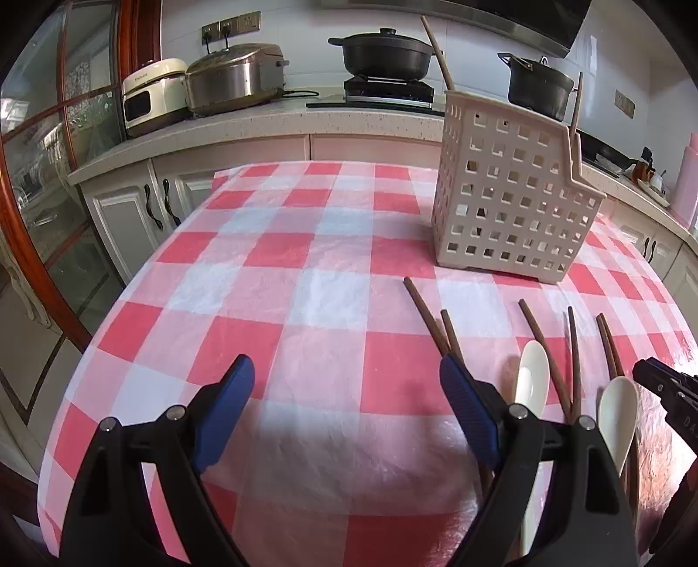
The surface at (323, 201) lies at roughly 13in from the camera.
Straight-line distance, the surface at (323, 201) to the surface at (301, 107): 12in.
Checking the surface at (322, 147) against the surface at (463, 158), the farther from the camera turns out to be the surface at (322, 147).
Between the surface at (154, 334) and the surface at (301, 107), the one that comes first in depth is the surface at (154, 334).
